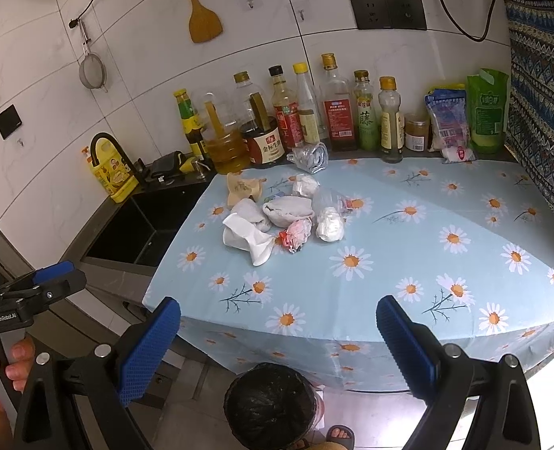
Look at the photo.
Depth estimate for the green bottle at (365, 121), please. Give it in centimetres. 52.7 cm.
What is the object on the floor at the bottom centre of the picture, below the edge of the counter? A bin with a black liner
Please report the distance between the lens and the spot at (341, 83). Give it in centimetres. 48.3 cm.
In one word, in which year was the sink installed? The photo does not show when the sink was installed, so I cannot tell.
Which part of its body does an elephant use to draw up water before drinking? An elephant uses its trunk to draw up water.
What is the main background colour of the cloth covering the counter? Light blue
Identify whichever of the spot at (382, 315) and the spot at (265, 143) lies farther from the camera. The spot at (265, 143).
